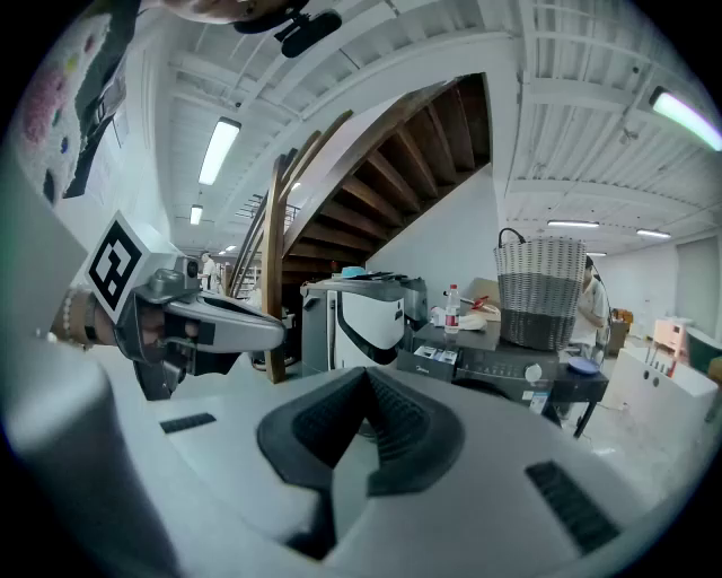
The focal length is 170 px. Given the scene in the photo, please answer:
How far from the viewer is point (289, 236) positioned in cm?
146.1

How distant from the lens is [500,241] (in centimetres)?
59.3

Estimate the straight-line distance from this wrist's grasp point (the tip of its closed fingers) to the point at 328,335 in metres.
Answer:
0.98

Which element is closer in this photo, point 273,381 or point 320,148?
point 320,148

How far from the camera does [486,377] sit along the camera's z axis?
1.635 feet

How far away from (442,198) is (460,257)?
755 mm

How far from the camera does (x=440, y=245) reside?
191.9 cm

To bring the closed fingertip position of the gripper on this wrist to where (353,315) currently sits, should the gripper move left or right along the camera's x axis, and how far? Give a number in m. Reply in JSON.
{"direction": "left", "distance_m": 0.064}

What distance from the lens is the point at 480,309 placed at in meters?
1.21

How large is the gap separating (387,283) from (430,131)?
1.23 meters

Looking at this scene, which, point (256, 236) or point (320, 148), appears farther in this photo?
point (256, 236)

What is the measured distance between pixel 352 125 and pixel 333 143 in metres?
0.23

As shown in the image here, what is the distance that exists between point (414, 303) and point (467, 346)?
1039 millimetres

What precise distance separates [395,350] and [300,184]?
5.781 feet

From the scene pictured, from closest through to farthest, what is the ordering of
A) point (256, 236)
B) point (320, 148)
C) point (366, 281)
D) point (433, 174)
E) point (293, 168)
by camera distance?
1. point (366, 281)
2. point (320, 148)
3. point (293, 168)
4. point (433, 174)
5. point (256, 236)

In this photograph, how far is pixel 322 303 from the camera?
3.475 ft

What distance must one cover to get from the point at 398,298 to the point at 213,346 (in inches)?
42.53

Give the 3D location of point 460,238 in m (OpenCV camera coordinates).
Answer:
(1.106, -0.523, 1.797)

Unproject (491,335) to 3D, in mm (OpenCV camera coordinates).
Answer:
(578, 242, 662)

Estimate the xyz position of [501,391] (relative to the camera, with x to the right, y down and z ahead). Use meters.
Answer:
(0.492, 0.391, 0.456)

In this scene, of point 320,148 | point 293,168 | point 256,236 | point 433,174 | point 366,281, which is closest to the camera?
point 366,281

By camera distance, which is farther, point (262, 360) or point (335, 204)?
point (262, 360)

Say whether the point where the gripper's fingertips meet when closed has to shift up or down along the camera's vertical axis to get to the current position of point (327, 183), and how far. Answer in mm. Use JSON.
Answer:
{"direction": "up", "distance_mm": 806}

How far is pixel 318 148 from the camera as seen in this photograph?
1138 mm

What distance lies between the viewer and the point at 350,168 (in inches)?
40.44

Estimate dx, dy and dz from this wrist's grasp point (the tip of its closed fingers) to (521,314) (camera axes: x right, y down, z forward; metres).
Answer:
(0.613, 0.067, 0.411)

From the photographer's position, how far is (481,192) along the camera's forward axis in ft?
5.33
